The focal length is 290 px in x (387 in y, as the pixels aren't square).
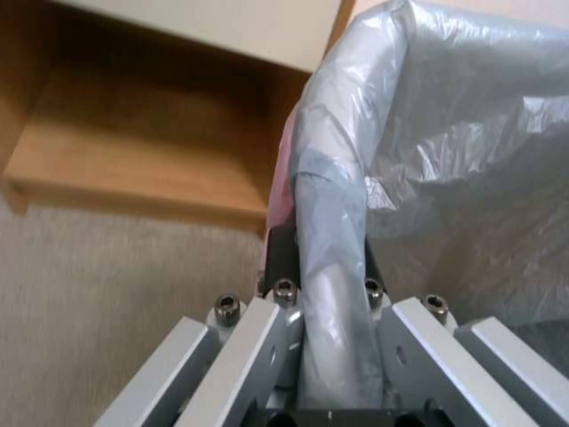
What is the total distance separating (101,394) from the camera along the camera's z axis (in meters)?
0.361

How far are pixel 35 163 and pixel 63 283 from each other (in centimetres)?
13.1

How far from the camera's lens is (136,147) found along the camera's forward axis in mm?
458

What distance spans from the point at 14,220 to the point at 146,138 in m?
0.205

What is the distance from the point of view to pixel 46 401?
342mm

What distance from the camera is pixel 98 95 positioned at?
0.476m

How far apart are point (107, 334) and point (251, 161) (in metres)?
0.296

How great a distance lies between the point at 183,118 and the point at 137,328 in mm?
272

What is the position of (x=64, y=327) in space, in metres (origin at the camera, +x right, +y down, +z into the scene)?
(-0.296, 0.113, 0.382)

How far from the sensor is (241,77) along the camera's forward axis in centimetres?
61.2

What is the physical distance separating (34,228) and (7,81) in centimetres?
15.5

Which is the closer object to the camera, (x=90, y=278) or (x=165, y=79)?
(x=90, y=278)

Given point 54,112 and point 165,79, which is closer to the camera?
point 54,112

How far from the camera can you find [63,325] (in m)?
0.382

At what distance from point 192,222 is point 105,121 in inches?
7.22

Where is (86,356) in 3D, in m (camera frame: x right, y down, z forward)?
(-0.262, 0.139, 0.376)

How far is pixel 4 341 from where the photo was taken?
357mm

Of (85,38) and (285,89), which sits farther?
(85,38)

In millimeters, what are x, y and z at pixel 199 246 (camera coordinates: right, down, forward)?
(-146, 40, 490)

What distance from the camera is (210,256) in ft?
1.605

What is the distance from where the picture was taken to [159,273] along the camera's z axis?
0.451 meters
